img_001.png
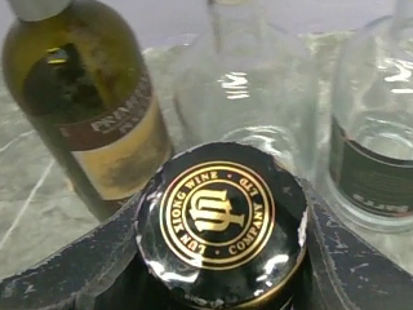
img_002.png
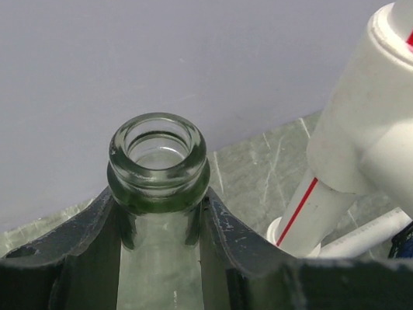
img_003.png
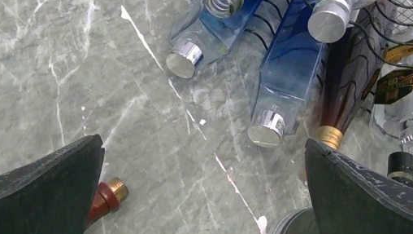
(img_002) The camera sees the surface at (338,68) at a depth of 48.3 cm.
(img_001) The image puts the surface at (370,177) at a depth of 35.9 cm.
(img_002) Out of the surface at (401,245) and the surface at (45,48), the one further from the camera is the surface at (401,245).
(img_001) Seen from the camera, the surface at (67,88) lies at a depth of 28.9 cm.
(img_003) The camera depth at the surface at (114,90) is 37.9 cm.
